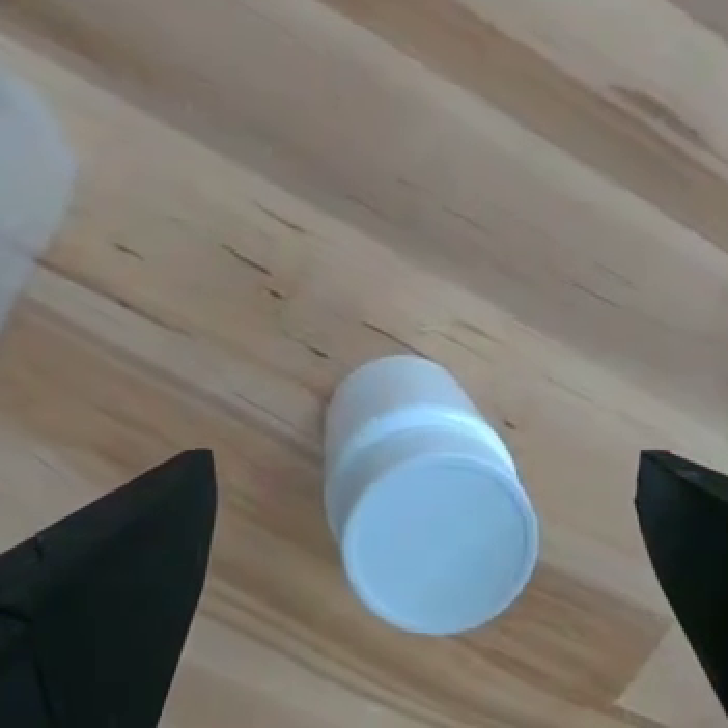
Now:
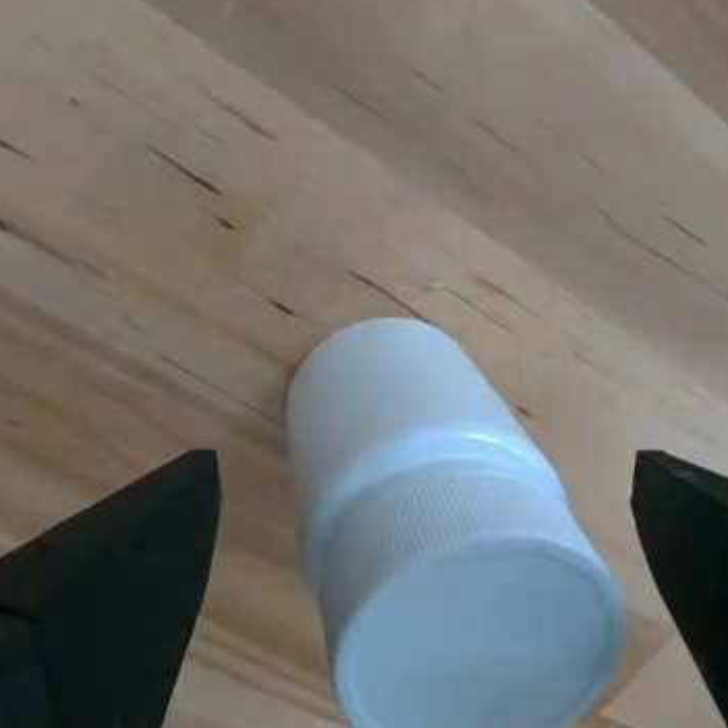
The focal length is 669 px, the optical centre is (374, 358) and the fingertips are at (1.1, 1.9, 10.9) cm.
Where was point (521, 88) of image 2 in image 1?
[478, 184]
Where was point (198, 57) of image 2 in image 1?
[251, 183]
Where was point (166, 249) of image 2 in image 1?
[235, 315]
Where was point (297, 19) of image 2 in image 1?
[317, 153]
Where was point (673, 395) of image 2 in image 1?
[633, 407]
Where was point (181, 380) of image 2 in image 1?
[246, 410]
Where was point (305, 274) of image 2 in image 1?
[333, 327]
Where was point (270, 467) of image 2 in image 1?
[312, 475]
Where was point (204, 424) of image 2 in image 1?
[264, 442]
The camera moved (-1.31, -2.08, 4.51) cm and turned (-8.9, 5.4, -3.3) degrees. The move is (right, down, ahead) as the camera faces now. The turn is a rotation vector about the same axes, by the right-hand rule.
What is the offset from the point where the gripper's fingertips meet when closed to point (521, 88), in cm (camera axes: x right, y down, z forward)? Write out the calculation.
Match in image 1: (478, 184)
Lens distortion: small
Without the rotation = (478, 184) rotated by (8.9, -5.4, 3.3) degrees = (431, 75)
Parallax in x = 431 − 521 = -90 px
Pixels from centre = 431 − 374 = 57 px
Depth = (focal length × move right − pixels from centre × move ahead) ÷ parallax = (669 × (-1.31) − 57 × 4.51) ÷ (-90) = (-876.39 − 257.07) ÷ (-90) = -1133.46 ÷ (-90) = 12.6 cm
Right of the camera = (x − centre x) × depth ÷ focal length = (521 − 374) × 12.6 ÷ 669 = 2.8 cm
Down from the camera = (y − centre y) × depth ÷ focal length = (88 − 358) × 12.6 ÷ 669 = -5.1 cm
Offset = (right, down, depth) − fingertips = (2.8, -5.1, 12.6) − (1.1, 1.9, 10.9) = (1.7, -7.0, 1.7) cm
Between the fingers? no
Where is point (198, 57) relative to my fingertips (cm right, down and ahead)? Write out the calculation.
Match in image 1: (251, 183)
Lens distortion: small
Without the rotation = (251, 183) rotated by (8.9, -5.4, 3.3) degrees = (190, 51)
Parallax in x = 190 − 198 = -8 px, too small to triangulate
Depth by eye ≈ 11.3 cm
Right of the camera = (x − centre x) × depth ÷ focal length = (198 − 374) × 11.3 ÷ 669 = -3.0 cm
Down from the camera = (y − centre y) × depth ÷ focal length = (57 − 358) × 11.3 ÷ 669 = -5.1 cm
Offset = (right, down, depth) − fingertips = (-3.0, -5.1, 11.3) − (1.1, 1.9, 10.9) = (-4.1, -7.0, 0.4) cm
Between the fingers? no
